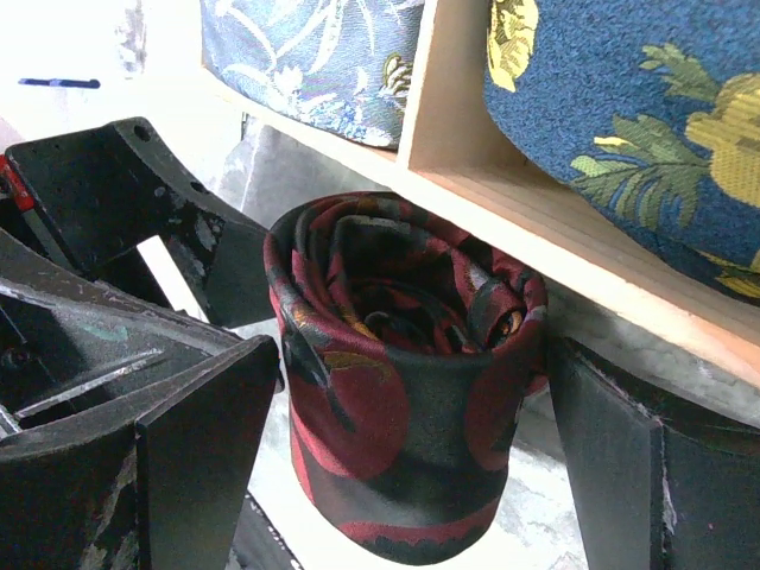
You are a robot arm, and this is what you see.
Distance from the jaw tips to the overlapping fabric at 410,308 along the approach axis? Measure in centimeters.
about 0.8 cm
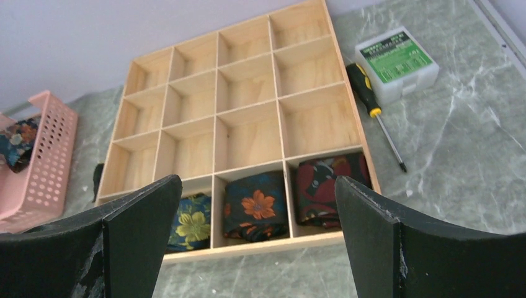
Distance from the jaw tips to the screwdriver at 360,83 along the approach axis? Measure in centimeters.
about 27.2 cm
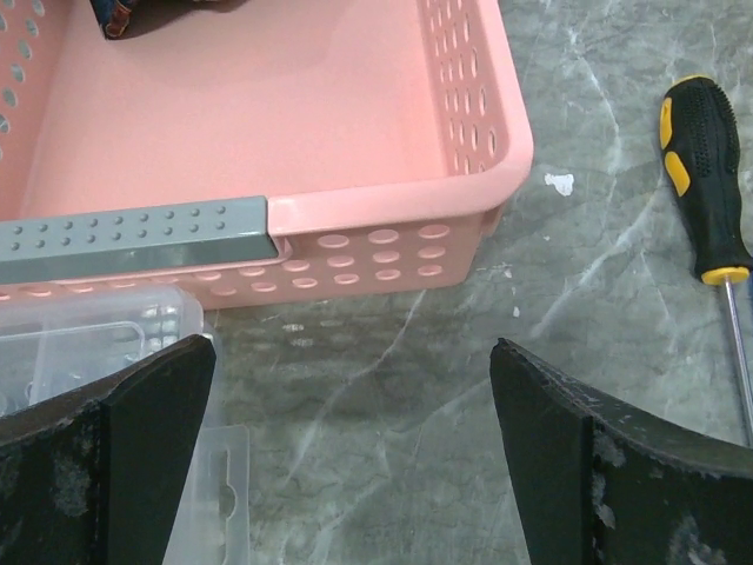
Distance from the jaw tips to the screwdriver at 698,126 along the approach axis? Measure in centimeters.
about 8.8 cm
